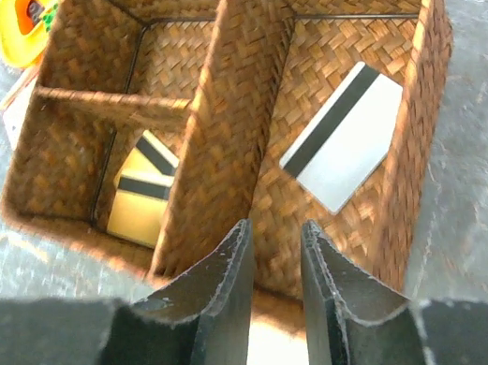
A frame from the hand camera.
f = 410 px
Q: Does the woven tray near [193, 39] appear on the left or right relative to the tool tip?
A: Left.
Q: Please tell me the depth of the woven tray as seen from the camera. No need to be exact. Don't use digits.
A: Three hundred twenty-eight millimetres.
